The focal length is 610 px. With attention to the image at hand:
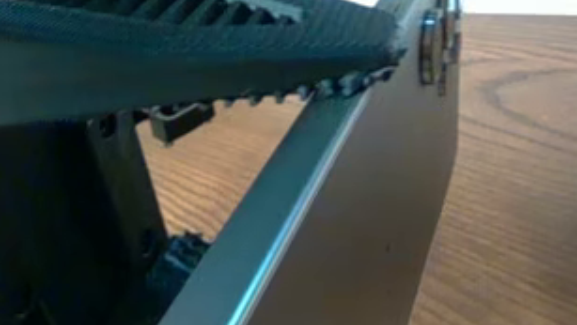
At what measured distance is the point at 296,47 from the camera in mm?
90

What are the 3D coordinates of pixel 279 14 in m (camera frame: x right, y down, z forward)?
(-0.001, -0.024, 0.102)

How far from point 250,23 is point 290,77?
0.01 meters

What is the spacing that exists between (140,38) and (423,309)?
0.34 metres

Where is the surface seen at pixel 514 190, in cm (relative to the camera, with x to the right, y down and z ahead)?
(16.1, 2.0, 42.6)

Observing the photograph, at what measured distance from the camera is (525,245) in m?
0.39

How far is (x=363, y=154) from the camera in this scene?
0.330 ft

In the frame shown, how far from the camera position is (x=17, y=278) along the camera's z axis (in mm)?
127

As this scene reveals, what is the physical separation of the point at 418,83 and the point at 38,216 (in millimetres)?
87

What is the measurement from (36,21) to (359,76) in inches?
1.85

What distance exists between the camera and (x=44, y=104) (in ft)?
0.30

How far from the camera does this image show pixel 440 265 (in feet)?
1.35

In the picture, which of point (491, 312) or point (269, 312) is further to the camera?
point (491, 312)

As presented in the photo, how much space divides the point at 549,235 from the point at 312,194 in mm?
349

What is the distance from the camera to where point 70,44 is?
0.282 ft

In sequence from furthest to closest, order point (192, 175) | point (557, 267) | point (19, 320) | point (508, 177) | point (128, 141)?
point (192, 175) > point (508, 177) > point (557, 267) > point (128, 141) > point (19, 320)

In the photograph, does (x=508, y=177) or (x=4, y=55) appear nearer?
(x=4, y=55)

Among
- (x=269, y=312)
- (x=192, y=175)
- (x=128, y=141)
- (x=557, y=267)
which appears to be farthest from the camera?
(x=192, y=175)

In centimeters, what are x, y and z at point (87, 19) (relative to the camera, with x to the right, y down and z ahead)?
(-2.8, -2.0, 8.8)

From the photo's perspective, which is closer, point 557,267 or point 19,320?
point 19,320

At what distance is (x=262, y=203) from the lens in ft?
0.26

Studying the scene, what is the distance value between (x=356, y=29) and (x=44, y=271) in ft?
0.29

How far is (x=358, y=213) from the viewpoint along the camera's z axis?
3.97 inches
